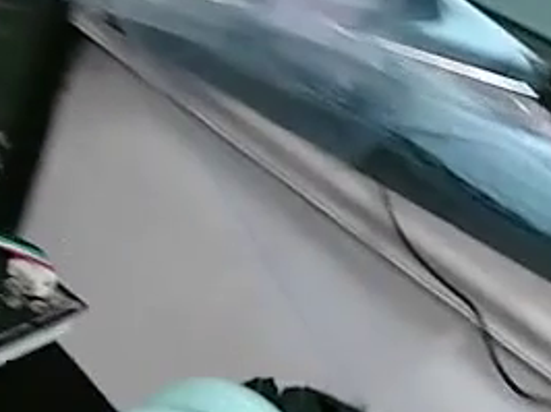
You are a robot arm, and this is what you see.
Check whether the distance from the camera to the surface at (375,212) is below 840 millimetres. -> yep
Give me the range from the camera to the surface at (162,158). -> 652 millimetres.
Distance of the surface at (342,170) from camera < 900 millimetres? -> yep
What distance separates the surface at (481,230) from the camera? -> Roughly 535 millimetres.
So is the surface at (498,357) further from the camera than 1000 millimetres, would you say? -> nope
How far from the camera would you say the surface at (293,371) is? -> Roughly 601 millimetres.
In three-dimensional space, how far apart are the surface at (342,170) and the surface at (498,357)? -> The distance is about 145 millimetres.
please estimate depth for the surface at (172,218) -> Looks like 653 millimetres.
